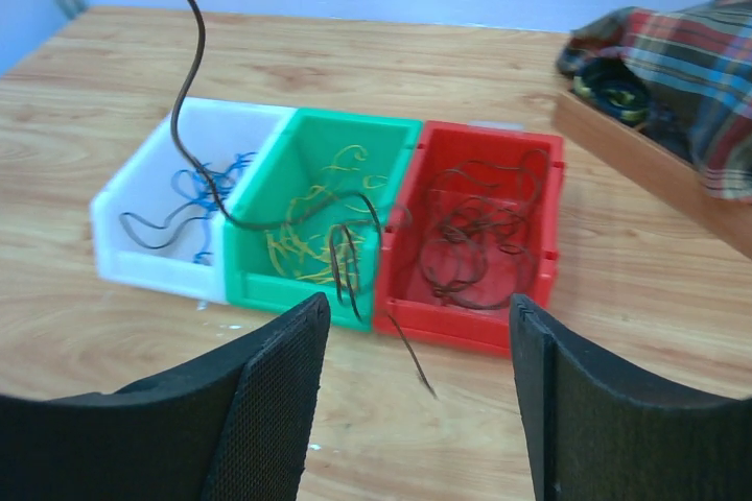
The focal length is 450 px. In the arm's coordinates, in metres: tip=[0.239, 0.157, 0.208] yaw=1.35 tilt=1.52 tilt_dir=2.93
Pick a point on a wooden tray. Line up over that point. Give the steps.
Wooden tray: pixel (731, 223)
Going straight down, the gripper lands at: (447, 453)
Error right in the picture ≈ 0.245 m
Error up in the picture ≈ 0.174 m
Picture right, in the arm's axes = (cos(yaw), sin(yaw)) = (cos(1.35), sin(1.35)) = (0.219, 0.976)
Picture up, in the arm's axes = (-sin(yaw), cos(yaw)) = (-0.976, 0.219)
Move = error right × picture right + error up × picture up = 0.245 × (0.219, 0.976) + 0.174 × (-0.976, 0.219) = (-0.116, 0.277) m
Target = tip + move = (0.239, 0.157) + (-0.116, 0.277) = (0.123, 0.434) m
Length of the move = √((-0.116)² + 0.277²) = 0.300 m
Lined up before moving (within 0.02 m)? 0.300 ≥ 0.02, so no
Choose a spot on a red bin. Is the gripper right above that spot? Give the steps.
Red bin: pixel (469, 324)
Going straight down, the gripper lands at: (447, 453)
Error right in the picture ≈ 0.019 m
Error up in the picture ≈ 0.076 m
Picture right, in the arm's axes = (cos(yaw), sin(yaw)) = (cos(1.35), sin(1.35)) = (0.219, 0.976)
Picture up, in the arm's axes = (-sin(yaw), cos(yaw)) = (-0.976, 0.219)
Move = error right × picture right + error up × picture up = 0.019 × (0.219, 0.976) + 0.076 × (-0.976, 0.219) = (-0.070, 0.035) m
Target = tip + move = (0.239, 0.157) + (-0.070, 0.035) = (0.169, 0.192) m
Length of the move = √((-0.070)² + 0.035²) = 0.078 m
Lined up (within 0.02 m)? 0.078 ≥ 0.02, so no
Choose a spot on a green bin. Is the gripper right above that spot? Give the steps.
Green bin: pixel (311, 137)
Going straight down, the gripper lands at: (447, 453)
Error right in the picture ≈ -0.121 m
Error up in the picture ≈ 0.261 m
Picture right, in the arm's axes = (cos(yaw), sin(yaw)) = (cos(1.35), sin(1.35)) = (0.219, 0.976)
Picture up, in the arm's axes = (-sin(yaw), cos(yaw)) = (-0.976, 0.219)
Move = error right × picture right + error up × picture up = -0.121 × (0.219, 0.976) + 0.261 × (-0.976, 0.219) = (-0.281, -0.061) m
Target = tip + move = (0.239, 0.157) + (-0.281, -0.061) = (-0.042, 0.096) m
Length of the move = √((-0.281)² + (-0.061)²) = 0.288 m
Lined up (within 0.02 m)? 0.288 ≥ 0.02, so no
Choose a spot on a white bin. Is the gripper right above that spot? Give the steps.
White bin: pixel (136, 223)
Going straight down, the gripper lands at: (447, 453)
Error right in the picture ≈ -0.265 m
Error up in the picture ≈ 0.174 m
Picture right, in the arm's axes = (cos(yaw), sin(yaw)) = (cos(1.35), sin(1.35)) = (0.219, 0.976)
Picture up, in the arm's axes = (-sin(yaw), cos(yaw)) = (-0.976, 0.219)
Move = error right × picture right + error up × picture up = -0.265 × (0.219, 0.976) + 0.174 × (-0.976, 0.219) = (-0.228, -0.221) m
Target = tip + move = (0.239, 0.157) + (-0.228, -0.221) = (0.011, -0.064) m
Length of the move = √((-0.228)² + (-0.221)²) = 0.318 m
Lined up (within 0.02 m)? 0.318 ≥ 0.02, so no
